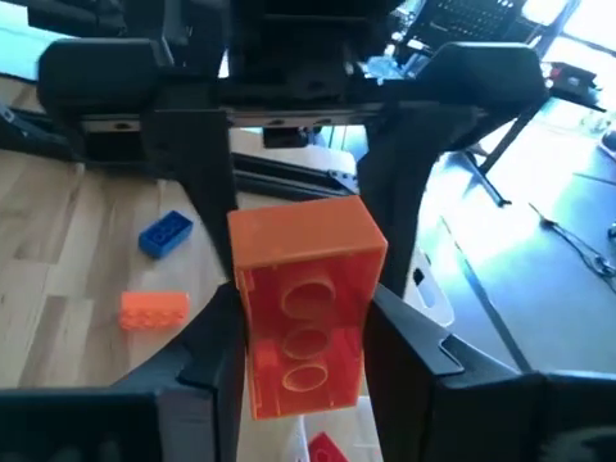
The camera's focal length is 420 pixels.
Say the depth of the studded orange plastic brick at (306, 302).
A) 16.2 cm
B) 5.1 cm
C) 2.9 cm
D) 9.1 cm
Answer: D
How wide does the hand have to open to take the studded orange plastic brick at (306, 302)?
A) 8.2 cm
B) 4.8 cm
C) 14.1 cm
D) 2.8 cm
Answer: D
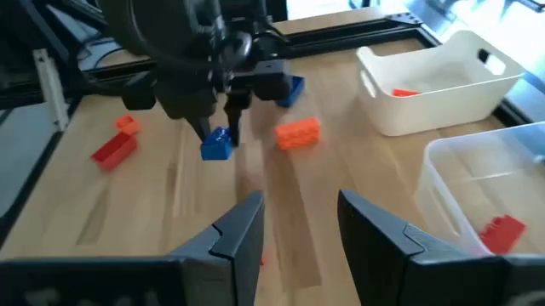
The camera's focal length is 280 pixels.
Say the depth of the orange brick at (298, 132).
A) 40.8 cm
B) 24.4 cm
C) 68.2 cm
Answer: A
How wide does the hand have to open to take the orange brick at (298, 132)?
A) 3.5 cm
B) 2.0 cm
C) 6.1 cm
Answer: A
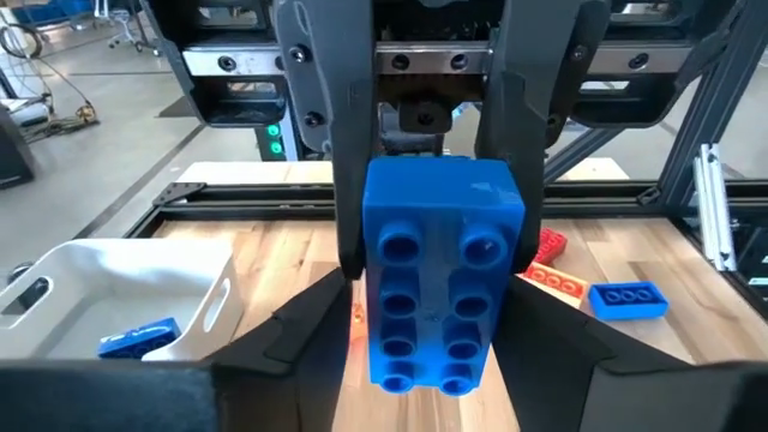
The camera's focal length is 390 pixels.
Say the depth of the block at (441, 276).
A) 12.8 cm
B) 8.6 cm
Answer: B
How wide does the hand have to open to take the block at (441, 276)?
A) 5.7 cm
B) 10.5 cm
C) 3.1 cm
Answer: C
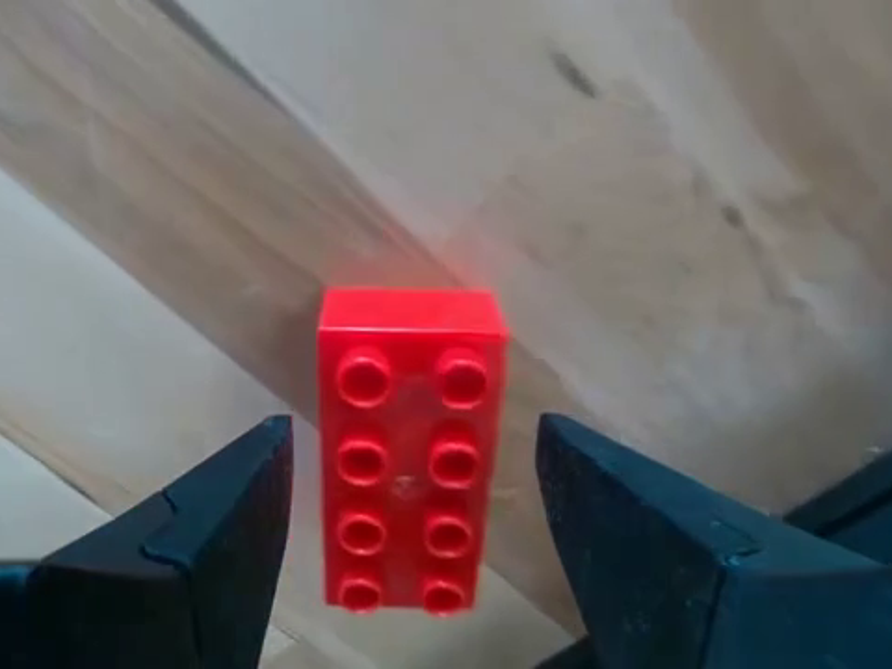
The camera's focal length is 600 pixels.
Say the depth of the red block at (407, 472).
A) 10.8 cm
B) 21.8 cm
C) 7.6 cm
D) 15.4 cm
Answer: A
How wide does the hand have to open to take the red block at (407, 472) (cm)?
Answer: 3.1 cm
